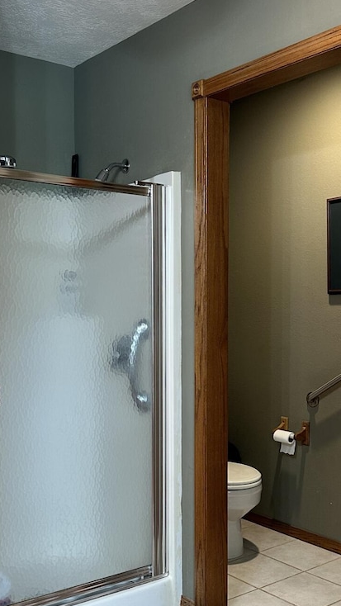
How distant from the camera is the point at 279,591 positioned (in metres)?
3.05

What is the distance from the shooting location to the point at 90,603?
2.60 meters

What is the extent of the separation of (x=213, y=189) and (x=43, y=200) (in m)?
0.65

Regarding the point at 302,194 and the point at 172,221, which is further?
the point at 302,194

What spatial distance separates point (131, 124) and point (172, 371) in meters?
1.09

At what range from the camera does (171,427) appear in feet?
9.31

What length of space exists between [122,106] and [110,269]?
860 mm

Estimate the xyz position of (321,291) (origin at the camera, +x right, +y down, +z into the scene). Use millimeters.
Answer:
(767, -55, 3639)

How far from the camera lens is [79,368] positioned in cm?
262

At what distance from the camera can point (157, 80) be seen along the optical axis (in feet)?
9.73

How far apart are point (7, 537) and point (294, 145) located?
242 centimetres

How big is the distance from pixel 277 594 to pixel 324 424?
0.92m

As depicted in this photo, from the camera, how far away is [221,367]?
2.77 meters

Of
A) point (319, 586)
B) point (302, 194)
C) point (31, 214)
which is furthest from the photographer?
point (302, 194)

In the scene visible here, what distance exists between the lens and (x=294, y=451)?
375cm

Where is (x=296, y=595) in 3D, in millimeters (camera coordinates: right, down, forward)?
(543, 1258, 3010)

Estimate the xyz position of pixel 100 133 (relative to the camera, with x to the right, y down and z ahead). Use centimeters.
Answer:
(-32, -78, 333)

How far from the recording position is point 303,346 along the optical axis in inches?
147

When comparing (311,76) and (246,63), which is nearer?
(246,63)

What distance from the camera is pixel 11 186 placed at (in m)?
2.42

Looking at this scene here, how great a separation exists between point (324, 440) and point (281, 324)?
0.66 meters

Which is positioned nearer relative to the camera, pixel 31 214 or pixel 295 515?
pixel 31 214

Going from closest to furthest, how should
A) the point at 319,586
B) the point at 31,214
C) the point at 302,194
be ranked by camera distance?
the point at 31,214, the point at 319,586, the point at 302,194
